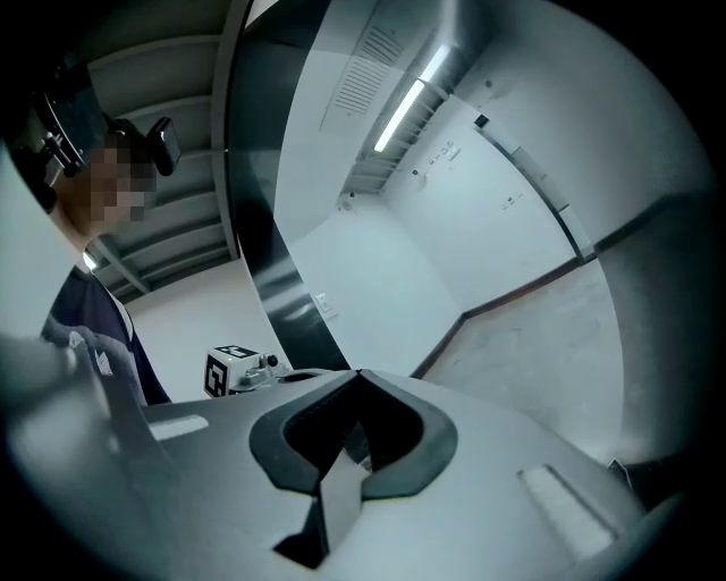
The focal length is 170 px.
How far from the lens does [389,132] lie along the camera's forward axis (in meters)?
1.952

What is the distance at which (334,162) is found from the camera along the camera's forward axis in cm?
169.3

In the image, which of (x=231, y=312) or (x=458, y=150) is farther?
(x=458, y=150)

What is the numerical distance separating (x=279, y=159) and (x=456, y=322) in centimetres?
338.5

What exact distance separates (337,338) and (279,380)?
1890 mm

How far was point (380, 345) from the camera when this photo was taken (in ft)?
7.092

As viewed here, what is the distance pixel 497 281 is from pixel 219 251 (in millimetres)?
4136

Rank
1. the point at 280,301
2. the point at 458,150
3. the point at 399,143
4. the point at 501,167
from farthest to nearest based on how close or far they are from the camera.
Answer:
the point at 399,143 > the point at 458,150 > the point at 501,167 > the point at 280,301

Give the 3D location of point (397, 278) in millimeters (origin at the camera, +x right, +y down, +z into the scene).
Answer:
(571, -142, 2682)

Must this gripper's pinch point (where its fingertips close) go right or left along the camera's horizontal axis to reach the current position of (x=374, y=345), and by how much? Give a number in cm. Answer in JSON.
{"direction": "right", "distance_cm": 17.9}

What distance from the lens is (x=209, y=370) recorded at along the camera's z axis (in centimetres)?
17.2

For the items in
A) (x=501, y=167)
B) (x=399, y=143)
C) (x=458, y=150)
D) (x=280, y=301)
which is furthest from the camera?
(x=399, y=143)

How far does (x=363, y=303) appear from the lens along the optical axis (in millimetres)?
2298

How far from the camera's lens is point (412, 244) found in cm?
313.5

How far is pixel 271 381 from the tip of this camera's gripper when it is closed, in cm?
14.7

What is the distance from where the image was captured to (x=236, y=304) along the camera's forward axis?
1851mm

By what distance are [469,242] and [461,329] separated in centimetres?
146.8

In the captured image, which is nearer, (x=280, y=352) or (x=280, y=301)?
(x=280, y=301)

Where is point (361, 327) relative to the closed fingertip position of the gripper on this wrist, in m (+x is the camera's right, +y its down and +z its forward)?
(0.004, 0.457, 2.057)

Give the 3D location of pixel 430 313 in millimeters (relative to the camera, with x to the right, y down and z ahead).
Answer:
(1121, 426, 2663)

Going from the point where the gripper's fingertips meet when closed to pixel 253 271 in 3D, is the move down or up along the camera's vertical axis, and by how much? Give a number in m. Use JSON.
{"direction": "up", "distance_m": 0.199}

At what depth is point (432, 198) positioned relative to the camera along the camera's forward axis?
2.698 metres

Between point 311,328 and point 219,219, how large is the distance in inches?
68.28

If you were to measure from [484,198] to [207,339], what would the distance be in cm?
414.3

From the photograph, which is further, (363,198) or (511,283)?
(363,198)

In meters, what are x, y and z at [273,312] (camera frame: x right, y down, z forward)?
(-0.754, 0.216, 1.381)

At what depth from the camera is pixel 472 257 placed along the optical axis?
2497mm
